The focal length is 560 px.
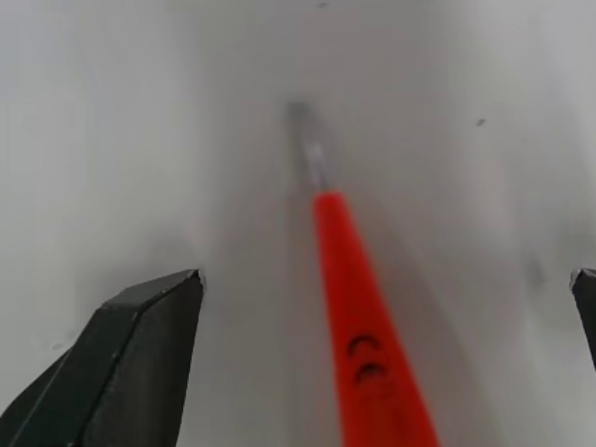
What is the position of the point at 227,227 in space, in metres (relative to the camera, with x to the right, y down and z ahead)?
(-0.013, 0.001, 0.106)

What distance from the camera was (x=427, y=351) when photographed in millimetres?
101

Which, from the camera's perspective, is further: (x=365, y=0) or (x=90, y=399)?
(x=365, y=0)

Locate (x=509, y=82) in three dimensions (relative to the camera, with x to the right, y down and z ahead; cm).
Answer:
(4.1, -2.8, 10.7)

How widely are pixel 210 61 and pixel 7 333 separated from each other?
0.06 meters

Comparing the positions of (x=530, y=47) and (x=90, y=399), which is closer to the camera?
(x=90, y=399)

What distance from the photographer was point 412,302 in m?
0.10

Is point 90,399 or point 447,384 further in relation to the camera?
point 447,384

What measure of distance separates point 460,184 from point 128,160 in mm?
63

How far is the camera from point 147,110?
109 mm

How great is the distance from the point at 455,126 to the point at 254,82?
0.04 m

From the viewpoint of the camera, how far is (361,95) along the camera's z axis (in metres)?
0.11

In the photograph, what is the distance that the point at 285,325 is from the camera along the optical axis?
0.10 meters

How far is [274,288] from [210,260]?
0.01 m

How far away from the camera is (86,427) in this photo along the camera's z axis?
61mm

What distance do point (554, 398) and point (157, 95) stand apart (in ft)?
0.31

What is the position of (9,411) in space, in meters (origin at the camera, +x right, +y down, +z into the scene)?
(-0.033, 0.022, 0.065)

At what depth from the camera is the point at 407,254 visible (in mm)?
104

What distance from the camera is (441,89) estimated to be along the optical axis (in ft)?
0.35

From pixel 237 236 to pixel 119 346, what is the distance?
1.53 inches

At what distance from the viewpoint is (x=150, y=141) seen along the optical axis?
0.11 metres
